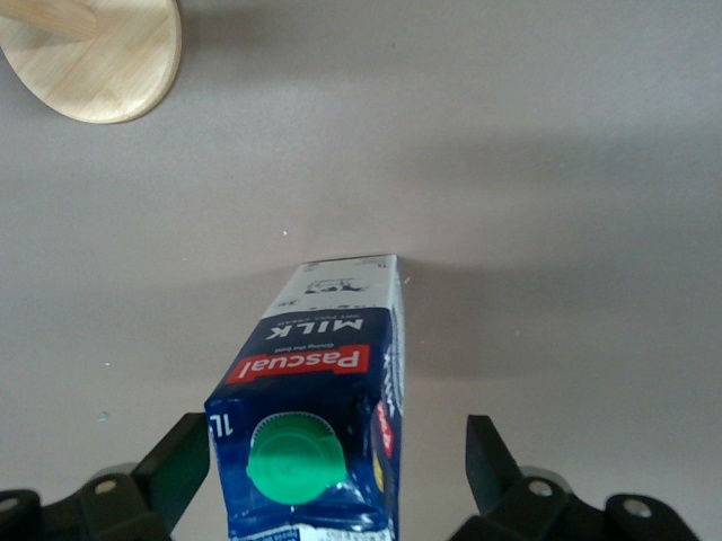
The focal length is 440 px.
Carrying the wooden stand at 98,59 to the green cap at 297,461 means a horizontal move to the right in the frame.
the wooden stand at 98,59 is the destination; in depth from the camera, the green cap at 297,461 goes farther
